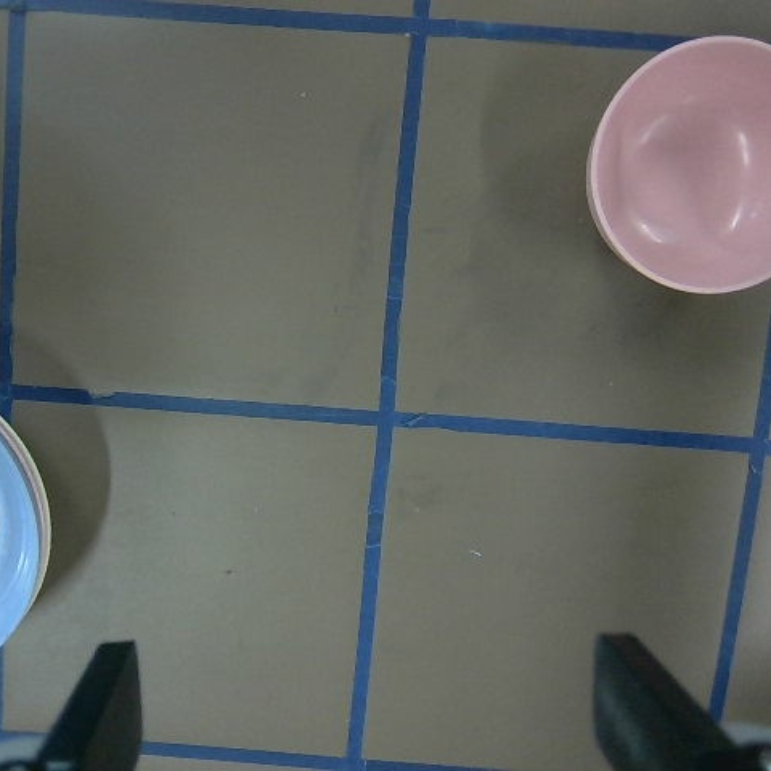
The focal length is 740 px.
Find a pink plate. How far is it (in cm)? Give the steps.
Location: (701, 180)
Edges: (702, 39), (702, 291)
Apparent size = 291 - 39 = 252 px
True size: about 13.7 cm
Distance from the camera = focal length * true size / apparent size = 740 * 13.7 / 252 = 40.2 cm
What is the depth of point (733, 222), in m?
0.441
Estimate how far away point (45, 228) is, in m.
0.468
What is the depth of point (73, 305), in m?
0.473
